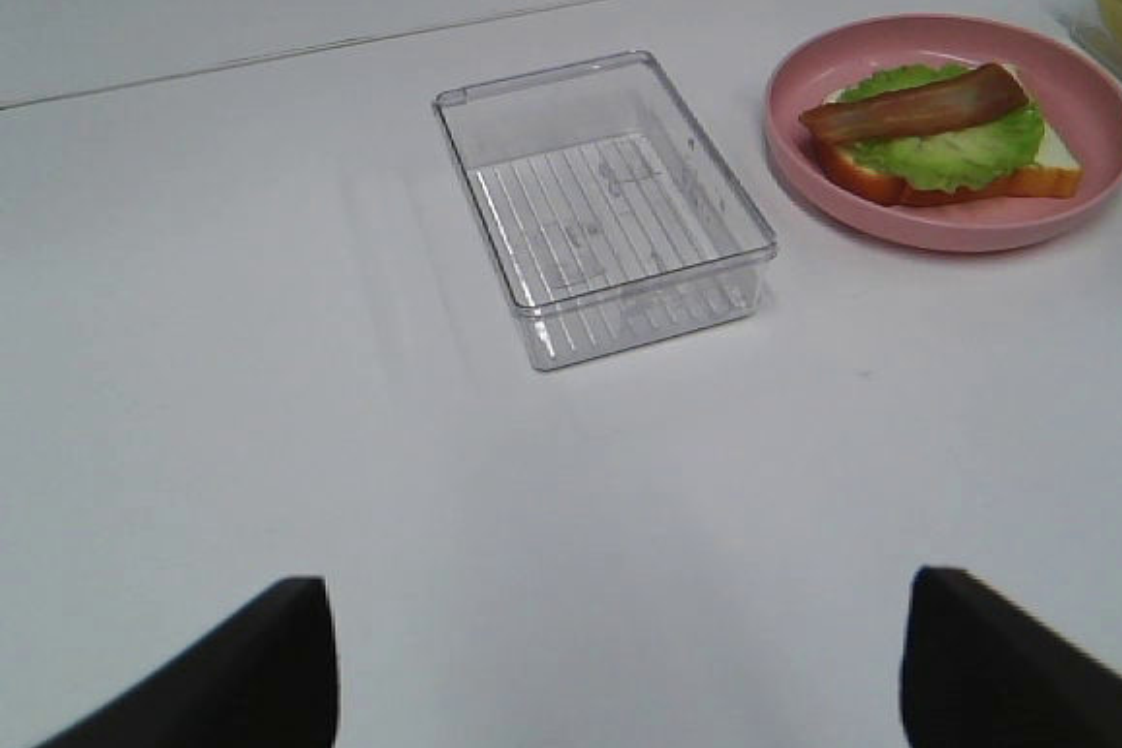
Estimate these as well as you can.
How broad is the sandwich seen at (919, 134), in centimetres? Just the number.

13.1

